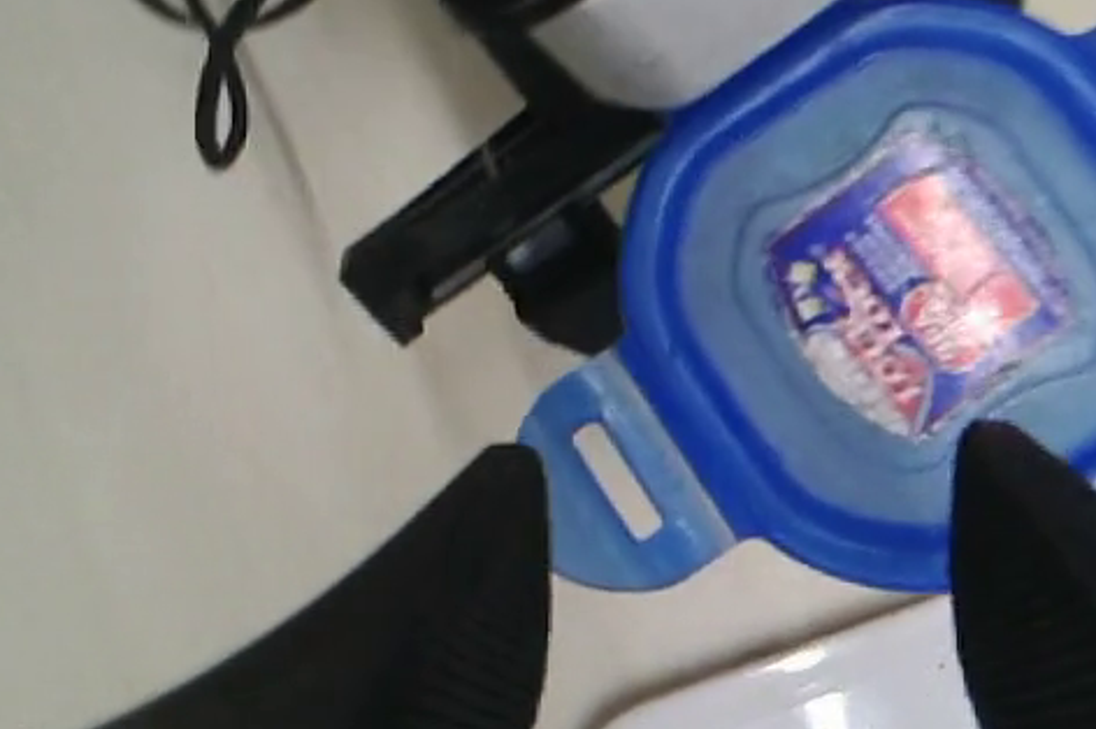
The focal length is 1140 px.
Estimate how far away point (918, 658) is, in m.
0.354
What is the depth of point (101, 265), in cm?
33.0
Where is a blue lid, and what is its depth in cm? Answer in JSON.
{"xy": [946, 217], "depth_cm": 17.6}
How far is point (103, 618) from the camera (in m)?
0.326
